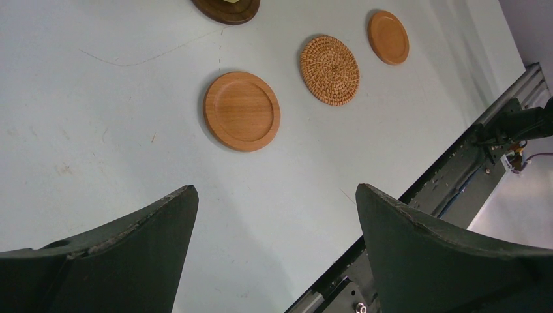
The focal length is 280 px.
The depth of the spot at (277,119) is 328 mm.
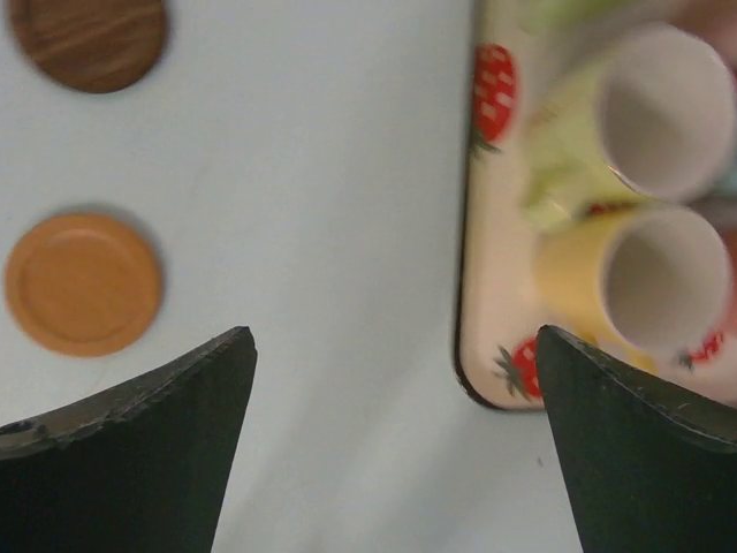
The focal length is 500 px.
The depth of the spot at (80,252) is 316 mm.
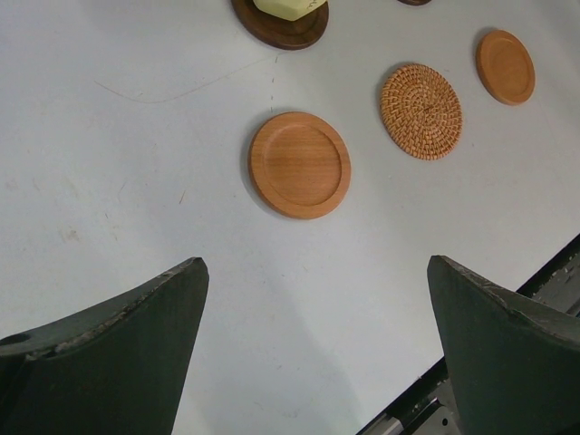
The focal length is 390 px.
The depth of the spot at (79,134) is 273 mm.
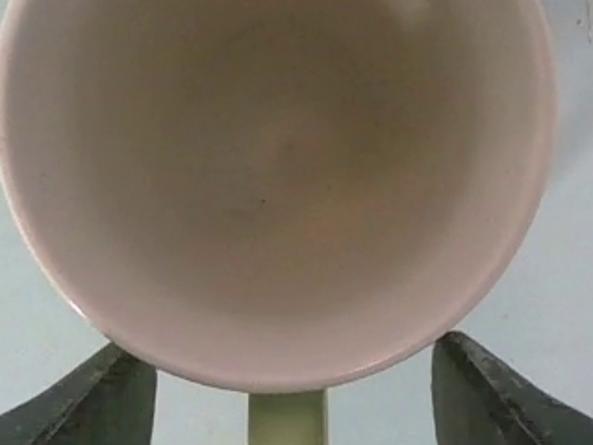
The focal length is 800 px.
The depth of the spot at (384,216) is 140 mm.
